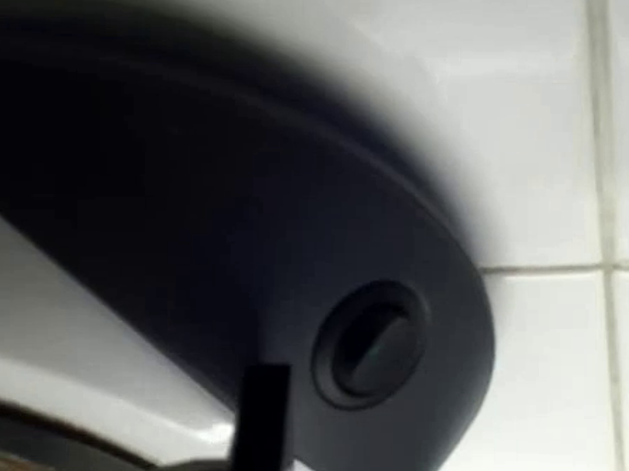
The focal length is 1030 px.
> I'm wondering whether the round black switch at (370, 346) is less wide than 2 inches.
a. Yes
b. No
a
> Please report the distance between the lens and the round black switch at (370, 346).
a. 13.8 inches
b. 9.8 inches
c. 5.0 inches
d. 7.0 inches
d
